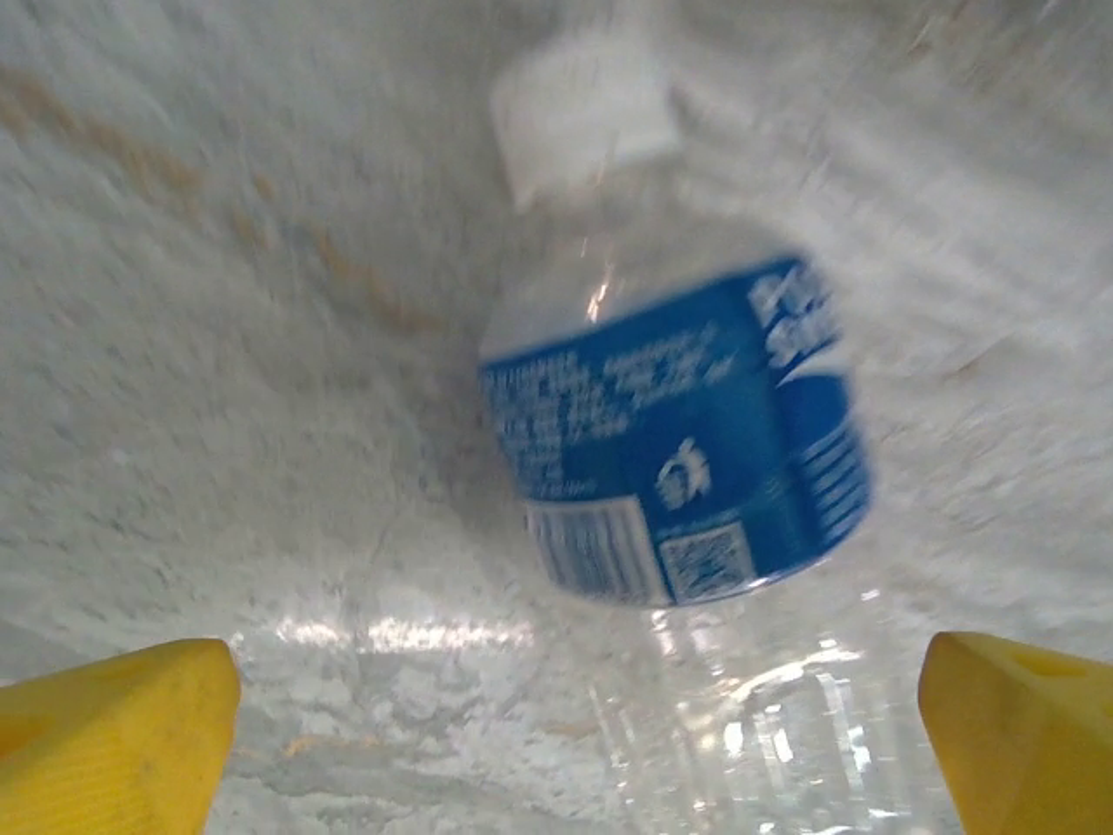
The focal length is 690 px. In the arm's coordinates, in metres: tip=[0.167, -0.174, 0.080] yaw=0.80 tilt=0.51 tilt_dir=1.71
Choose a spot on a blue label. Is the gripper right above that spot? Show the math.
Blue label: pixel (677, 453)
Where the gripper would land: (481, 562)
Offset right in the image ≈ 0.016 m
Offset up in the image ≈ 0.029 m
Image right, in the arm's axes = (cos(yaw), sin(yaw)) = (cos(0.80), sin(0.80)) = (0.697, 0.717)
Image up, in the arm's axes = (-sin(yaw), cos(yaw)) = (-0.717, 0.697)
Move = offset right × image right + offset up × image up = 0.016 × (0.697, 0.717) + 0.029 × (-0.717, 0.697) = (-0.010, 0.032) m
Target = tip + move = (0.167, -0.174) + (-0.010, 0.032) = (0.157, -0.142) m
Distance to move = √((-0.010)² + 0.032²) = 0.034 m
Lined up (within 0.02 m)? 0.034 ≥ 0.02, so no
